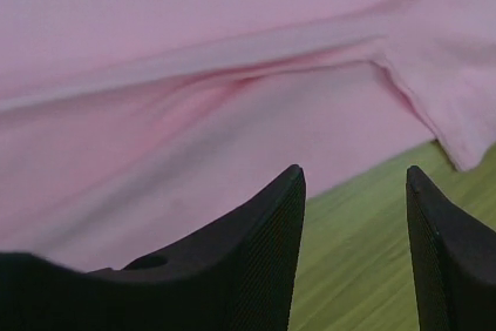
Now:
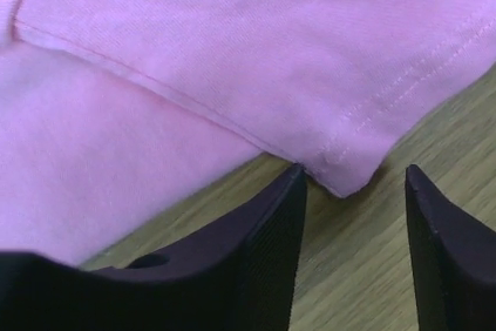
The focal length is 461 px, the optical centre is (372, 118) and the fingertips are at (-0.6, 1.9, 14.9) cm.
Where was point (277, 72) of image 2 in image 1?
[451, 96]
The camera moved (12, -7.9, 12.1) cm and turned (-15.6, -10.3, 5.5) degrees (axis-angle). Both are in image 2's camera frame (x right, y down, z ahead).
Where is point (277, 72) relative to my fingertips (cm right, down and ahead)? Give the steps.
In image 1: (451, 96)
Lens distortion: small
Without the rotation = (451, 96) rotated by (15.6, 10.3, -5.5) degrees = (538, -52)
Shift in x = 538 - 277 = 261 px
Pixels from centre = 538 - 372 = 166 px
Depth = (focal length × move right - pixels from centre × move ahead) / shift = (461 × 12 - 166 × 12.1) / 261 = (5532 - 2008.6) / 261 = 3523.4 / 261 = 13.5 cm
Right of the camera = (x - centre x) × depth / focal length = (277 - 372) × 13.5 / 461 = -2.8 cm
Down from the camera = (y - centre y) × depth / focal length = (72 - 118) × 13.5 / 461 = -1.3 cm
Offset = (right, down, depth) - fingertips = (-2.8, -1.3, 13.5) - (-0.6, 1.9, 14.9) = (-2.2, -3.2, -1.4) cm
If I closed now, would that point be between the fingertips? no
